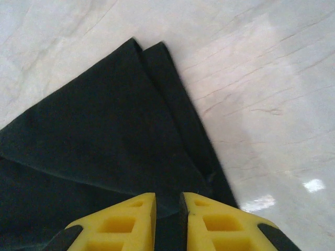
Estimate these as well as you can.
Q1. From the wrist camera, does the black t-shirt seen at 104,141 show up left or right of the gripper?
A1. left

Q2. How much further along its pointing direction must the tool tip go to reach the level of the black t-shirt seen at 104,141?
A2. about 91 mm

